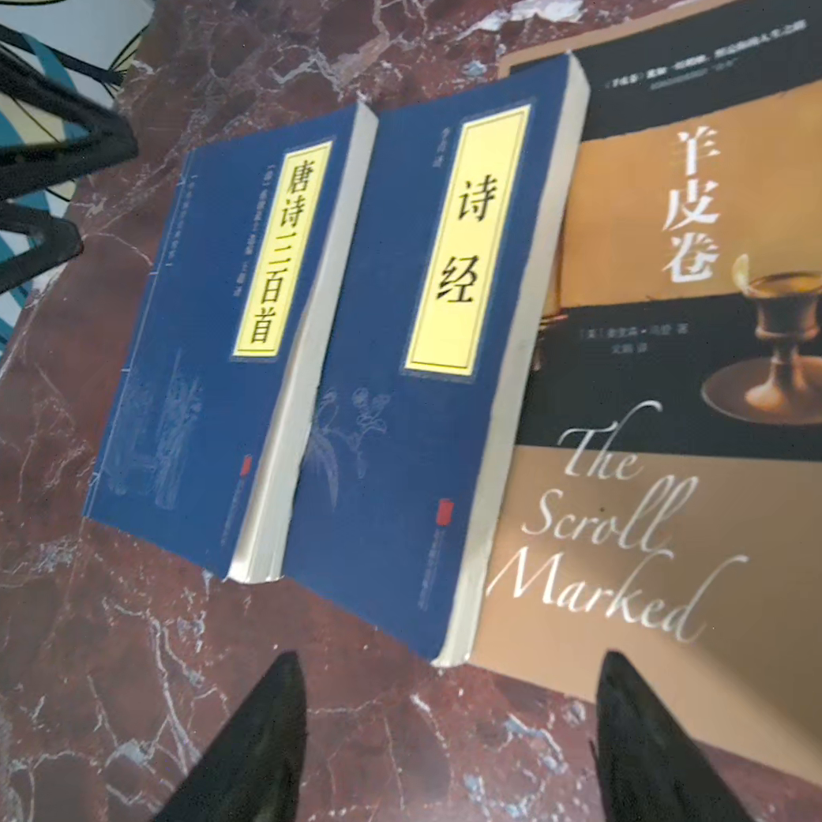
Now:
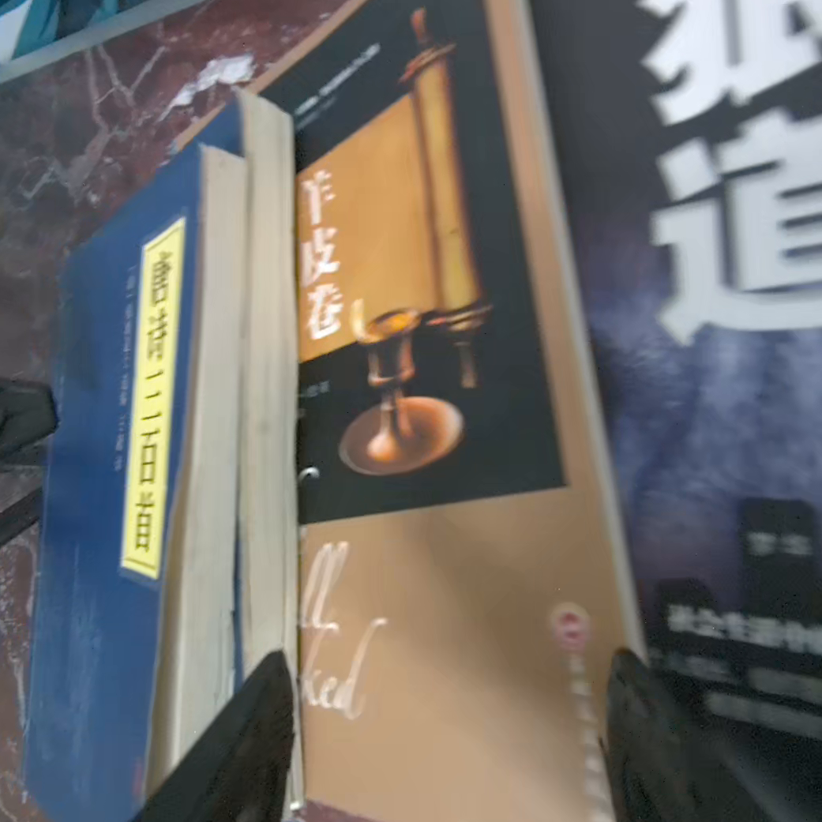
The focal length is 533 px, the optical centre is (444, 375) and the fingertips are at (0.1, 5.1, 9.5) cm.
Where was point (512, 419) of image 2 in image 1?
out of view
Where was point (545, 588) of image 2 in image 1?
out of view
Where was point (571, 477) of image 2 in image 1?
out of view
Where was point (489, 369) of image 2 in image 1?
out of view
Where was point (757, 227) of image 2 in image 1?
out of view
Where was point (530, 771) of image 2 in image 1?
out of view
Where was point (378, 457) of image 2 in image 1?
[758, 406]
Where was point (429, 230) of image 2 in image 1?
out of view
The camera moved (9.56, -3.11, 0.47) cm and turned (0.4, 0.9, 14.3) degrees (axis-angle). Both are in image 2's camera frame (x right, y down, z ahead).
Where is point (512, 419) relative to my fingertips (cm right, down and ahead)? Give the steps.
In image 1: out of view, so can't triangulate
Depth ≈ 11.2 cm
Right of the camera = (x - centre x) · depth / focal length = (512 - 444) · 11.2 / 533 = 1.4 cm
Down from the camera = (y - centre y) · depth / focal length = (419 - 375) · 11.2 / 533 = 0.9 cm
Offset = (right, down, depth) - fingertips = (1.4, 0.9, 11.2) - (0.1, 5.1, 9.5) = (1.3, -4.2, 1.7) cm
Would the fingertips close on that exact spot? no
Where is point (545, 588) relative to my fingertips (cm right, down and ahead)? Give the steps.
In image 1: out of view, so can't triangulate
Depth ≈ 10.3 cm
Right of the camera ≈ 1.9 cm
Down from the camera ≈ 3.9 cm
Offset = (right, down, depth) - fingertips = (1.9, 3.9, 10.3) - (0.1, 5.1, 9.5) = (1.8, -1.2, 0.8) cm
Would the fingertips close on that exact spot? maybe
